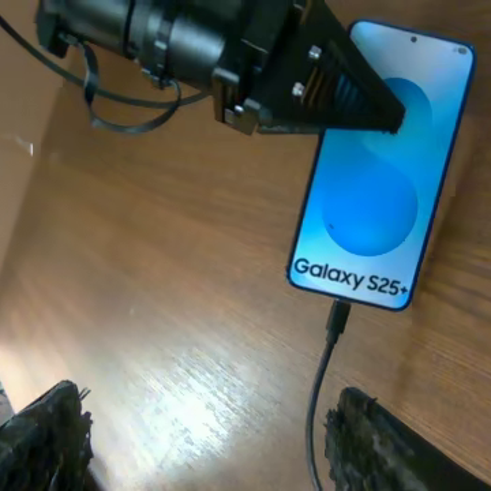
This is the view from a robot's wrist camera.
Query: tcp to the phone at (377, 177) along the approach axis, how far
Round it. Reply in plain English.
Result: In the gripper's forward direction, the gap from the tips to the phone at (377, 177) measures 17 cm.
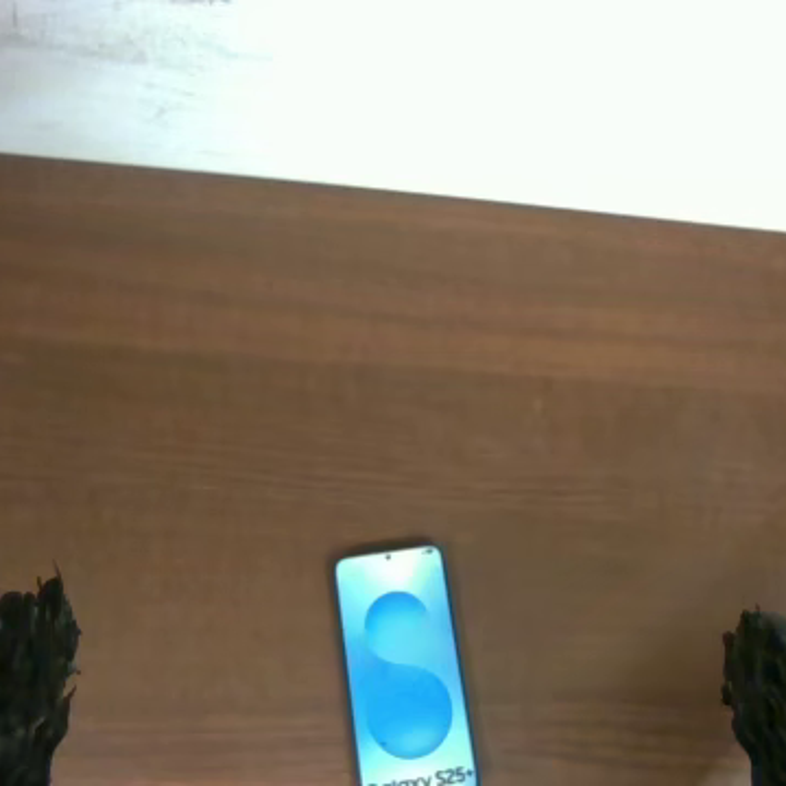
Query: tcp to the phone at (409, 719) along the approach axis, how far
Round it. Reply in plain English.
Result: In the gripper's forward direction, the gap from the tips to the phone at (409, 719) measures 24 cm.
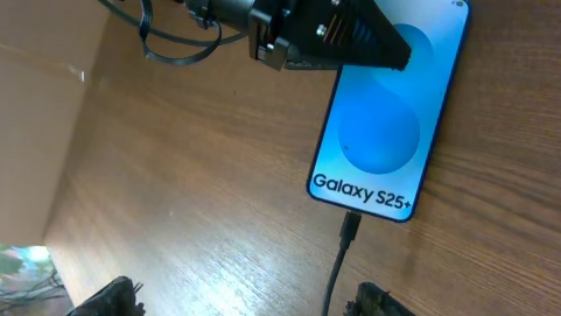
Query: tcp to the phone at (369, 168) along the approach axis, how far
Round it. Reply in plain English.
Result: In the gripper's forward direction, the gap from the tips to the phone at (369, 168) measures 16 cm.
